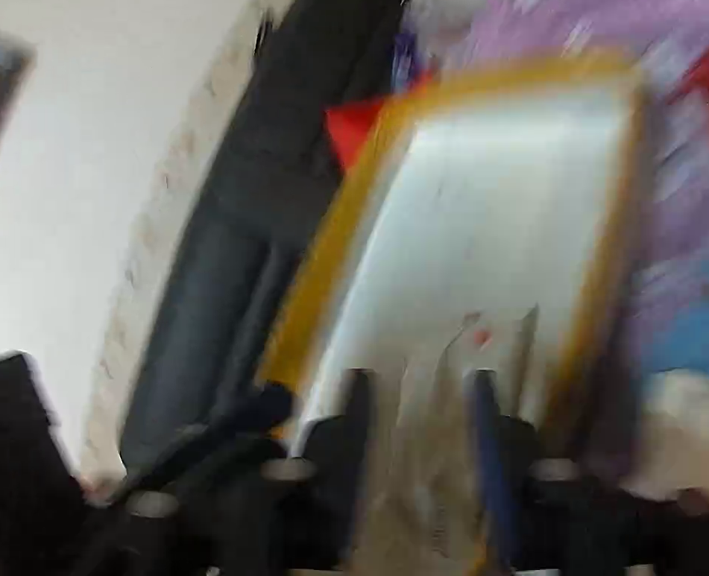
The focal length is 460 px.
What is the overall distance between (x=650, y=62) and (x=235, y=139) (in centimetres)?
111.5

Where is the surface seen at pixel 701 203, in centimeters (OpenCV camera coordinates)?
(12.9, -3.1, 13.5)

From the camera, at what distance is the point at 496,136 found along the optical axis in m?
0.240

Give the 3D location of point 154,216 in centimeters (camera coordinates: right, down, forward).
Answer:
(-59.0, -19.8, 124.5)

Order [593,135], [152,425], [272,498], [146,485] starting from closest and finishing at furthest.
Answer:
1. [272,498]
2. [146,485]
3. [593,135]
4. [152,425]

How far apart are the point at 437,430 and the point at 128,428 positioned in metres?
1.346

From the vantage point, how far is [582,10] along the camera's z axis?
0.227 metres

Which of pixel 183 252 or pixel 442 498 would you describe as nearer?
pixel 442 498

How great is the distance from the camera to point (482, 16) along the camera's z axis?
31.4cm

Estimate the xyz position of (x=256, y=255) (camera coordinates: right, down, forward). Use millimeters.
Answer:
(-244, -77, 1128)

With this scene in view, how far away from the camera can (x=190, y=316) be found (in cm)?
117.2

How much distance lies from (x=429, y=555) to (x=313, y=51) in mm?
1192

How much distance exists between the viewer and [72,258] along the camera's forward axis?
119.3cm

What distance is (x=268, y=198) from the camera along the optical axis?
3.644 ft

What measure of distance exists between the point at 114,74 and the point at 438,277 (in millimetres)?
1310

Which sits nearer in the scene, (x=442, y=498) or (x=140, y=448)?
(x=442, y=498)

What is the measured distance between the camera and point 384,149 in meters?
0.311

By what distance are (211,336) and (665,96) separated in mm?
1153

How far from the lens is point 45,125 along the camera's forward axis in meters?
1.075

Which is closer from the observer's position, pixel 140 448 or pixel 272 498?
pixel 272 498

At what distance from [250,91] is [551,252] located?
1165 mm

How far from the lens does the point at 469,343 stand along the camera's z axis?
21.5cm

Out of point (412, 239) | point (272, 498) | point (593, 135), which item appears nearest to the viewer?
point (272, 498)
